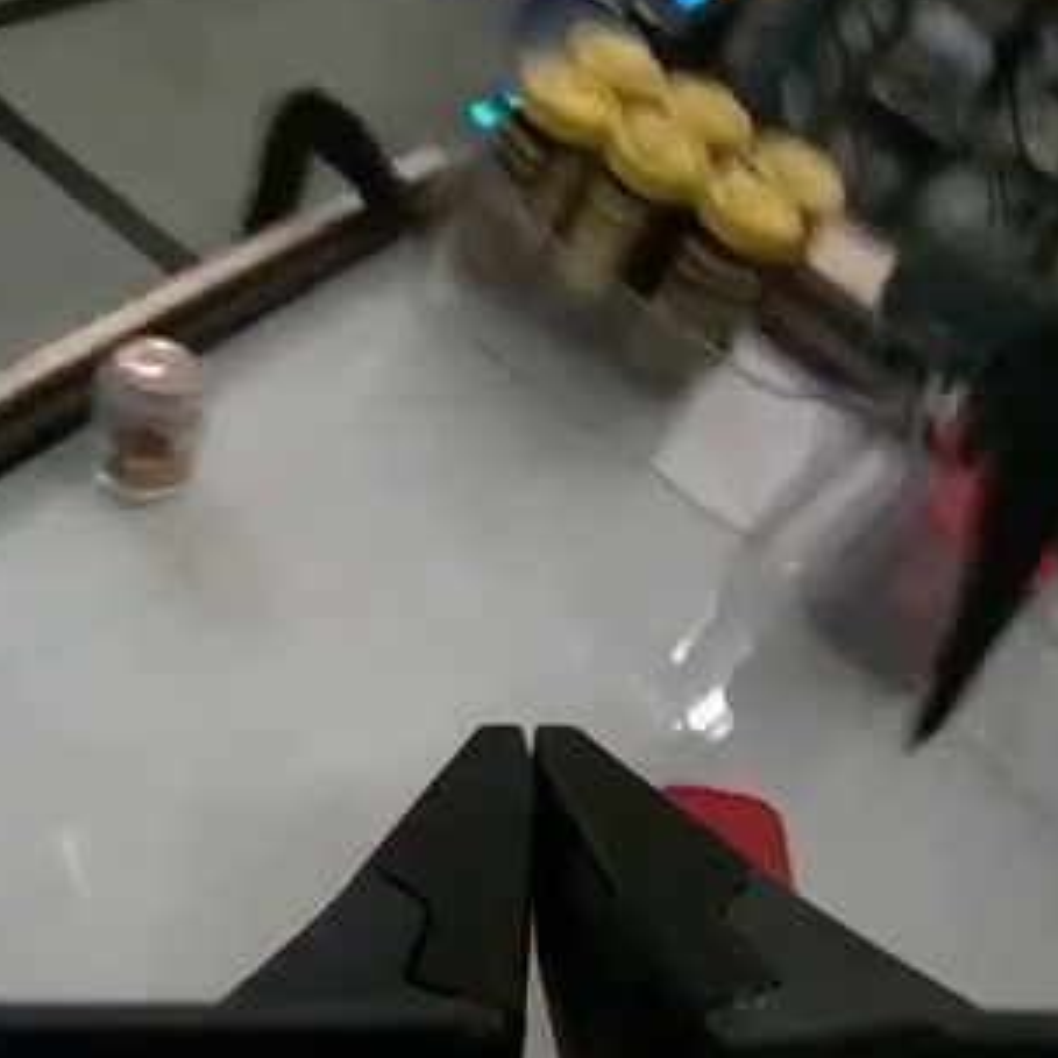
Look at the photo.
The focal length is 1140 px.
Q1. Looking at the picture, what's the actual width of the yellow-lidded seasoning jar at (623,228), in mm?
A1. 50 mm or so.

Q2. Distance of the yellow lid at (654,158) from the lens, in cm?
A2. I'd say 52 cm.

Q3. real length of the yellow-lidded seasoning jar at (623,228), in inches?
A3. It comes to about 3 in.

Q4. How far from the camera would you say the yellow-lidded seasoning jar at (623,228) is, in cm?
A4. Estimated at 54 cm.

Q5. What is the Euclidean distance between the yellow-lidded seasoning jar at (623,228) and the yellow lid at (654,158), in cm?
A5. Straight line: 3 cm.

